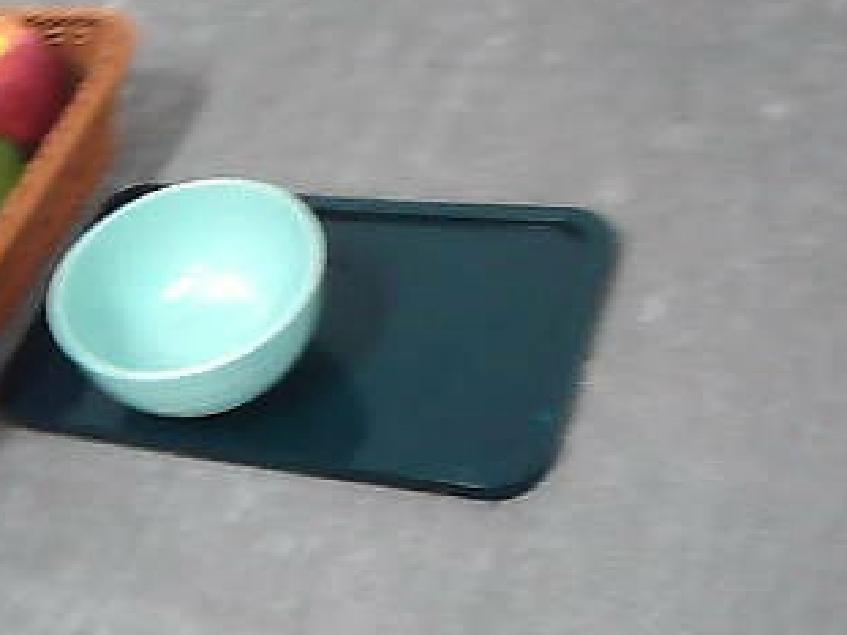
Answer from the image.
<question>What's the distance to the bowl at pixel (189, 292) from the camera position? No need to be exact. Write numbers in words.</question>
<answer>Fifty-eight centimetres.</answer>
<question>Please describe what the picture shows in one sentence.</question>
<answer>A light turquoise bowl rests on a dark teal rectangular tray on a grey surface, with part of an orange-brown basket holding red and green items visible at the left.</answer>
<question>Does a 5.7 centimetres opening suffice to grasp the bowl at pixel (189, 292) across its width?</question>
<answer>No.</answer>
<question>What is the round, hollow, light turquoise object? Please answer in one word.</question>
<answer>Bowl</answer>
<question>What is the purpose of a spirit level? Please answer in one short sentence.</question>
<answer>A spirit level shows whether a surface is horizontal or vertical.</answer>
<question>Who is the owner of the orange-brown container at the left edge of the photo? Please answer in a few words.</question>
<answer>The photo cannot tell that.</answer>
